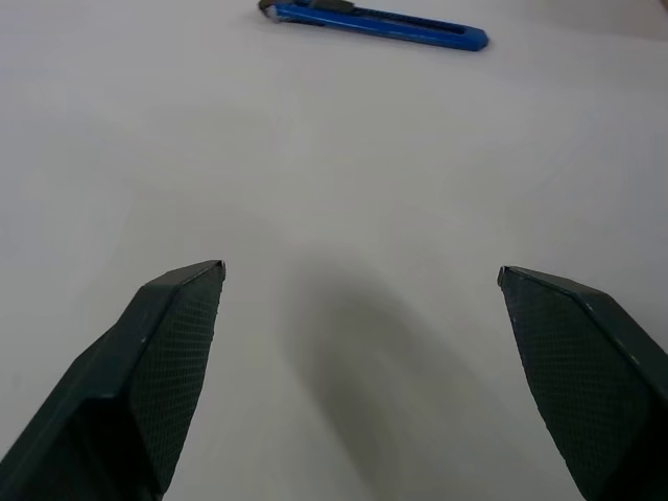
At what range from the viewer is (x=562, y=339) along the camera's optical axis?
0.075 meters

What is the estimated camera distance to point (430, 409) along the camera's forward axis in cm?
10.5

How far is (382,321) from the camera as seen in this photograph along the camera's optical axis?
0.121 meters

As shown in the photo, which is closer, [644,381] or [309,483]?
[644,381]

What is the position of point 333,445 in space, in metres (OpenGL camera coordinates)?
(0.000, -0.049, -0.103)

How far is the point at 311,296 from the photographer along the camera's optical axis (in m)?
0.126

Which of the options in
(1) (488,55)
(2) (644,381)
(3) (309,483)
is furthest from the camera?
(1) (488,55)

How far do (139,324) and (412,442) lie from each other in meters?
0.072

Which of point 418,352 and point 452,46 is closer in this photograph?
point 418,352

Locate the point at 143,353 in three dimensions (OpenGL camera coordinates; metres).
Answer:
(-0.028, -0.015, -0.060)

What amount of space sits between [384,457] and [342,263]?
0.057 meters

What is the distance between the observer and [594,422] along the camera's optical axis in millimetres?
66

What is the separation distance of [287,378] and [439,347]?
4.3 cm

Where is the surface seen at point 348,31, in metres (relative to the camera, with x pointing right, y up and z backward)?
(0.007, 0.117, -0.217)

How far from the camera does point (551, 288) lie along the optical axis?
0.080 meters

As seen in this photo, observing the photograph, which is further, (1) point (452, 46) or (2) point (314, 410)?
(1) point (452, 46)

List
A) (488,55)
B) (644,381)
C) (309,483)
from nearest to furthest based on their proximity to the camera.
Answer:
(644,381), (309,483), (488,55)

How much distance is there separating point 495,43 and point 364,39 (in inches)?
2.52

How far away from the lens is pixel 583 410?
69mm

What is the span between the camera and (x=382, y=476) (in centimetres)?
9.8

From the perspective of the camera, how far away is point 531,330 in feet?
0.286

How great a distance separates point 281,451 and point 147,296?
55 millimetres
